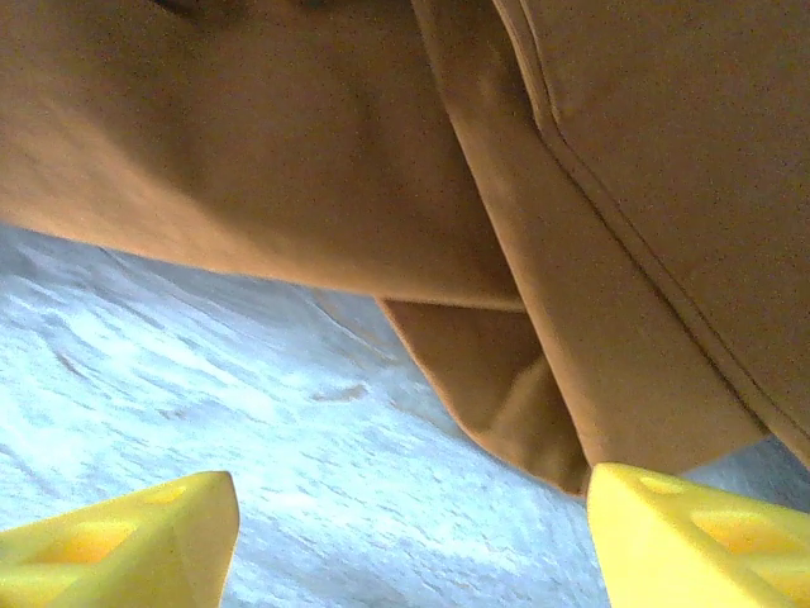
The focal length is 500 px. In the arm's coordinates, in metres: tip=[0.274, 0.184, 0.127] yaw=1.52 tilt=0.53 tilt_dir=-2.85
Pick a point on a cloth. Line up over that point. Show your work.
Cloth: at (294, 164)
Going straight down, the gripper lands at: (460, 410)
Offset right in the picture ≈ -0.054 m
Offset up in the picture ≈ 0.089 m
Picture right, in the arm's axes = (cos(yaw), sin(yaw)) = (cos(1.52), sin(1.52)) = (0.051, 0.999)
Picture up, in the arm's axes = (-sin(yaw), cos(yaw)) = (-0.999, 0.051)
Move = offset right × picture right + offset up × picture up = -0.054 × (0.051, 0.999) + 0.089 × (-0.999, 0.051) = (-0.092, -0.049) m
New position = tip + move = (0.274, 0.184) + (-0.092, -0.049) = (0.182, 0.135) m
Distance to move = √((-0.092)² + (-0.049)²) = 0.104 m
Already lined up (within 0.02 m)? 0.104 ≥ 0.02, so no
